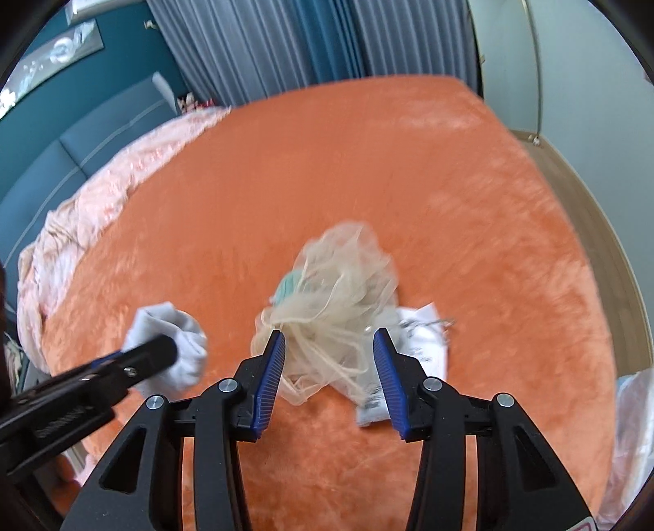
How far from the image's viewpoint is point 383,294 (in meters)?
0.21

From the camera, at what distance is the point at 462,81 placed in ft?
3.86

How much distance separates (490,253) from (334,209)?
0.769 feet

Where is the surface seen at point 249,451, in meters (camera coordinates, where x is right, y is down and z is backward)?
(-0.077, 0.171, -0.194)

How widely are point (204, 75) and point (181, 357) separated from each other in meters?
2.43

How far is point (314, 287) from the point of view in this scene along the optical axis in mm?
209

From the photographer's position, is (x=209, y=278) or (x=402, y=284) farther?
(x=209, y=278)

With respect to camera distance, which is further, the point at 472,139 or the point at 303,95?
the point at 303,95

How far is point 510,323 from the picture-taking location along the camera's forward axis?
8.14 inches

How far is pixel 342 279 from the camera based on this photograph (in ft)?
0.67

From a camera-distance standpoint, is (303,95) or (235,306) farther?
(303,95)

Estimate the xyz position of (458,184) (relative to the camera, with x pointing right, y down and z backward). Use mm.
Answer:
(208, -147, -352)

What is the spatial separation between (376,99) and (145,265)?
878 millimetres

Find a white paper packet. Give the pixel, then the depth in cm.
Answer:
(421, 339), 21.1 cm

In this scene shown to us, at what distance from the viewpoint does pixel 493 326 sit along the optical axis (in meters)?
0.21

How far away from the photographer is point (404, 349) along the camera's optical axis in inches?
7.65

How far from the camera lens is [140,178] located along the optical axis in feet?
3.00

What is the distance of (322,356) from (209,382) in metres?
0.16
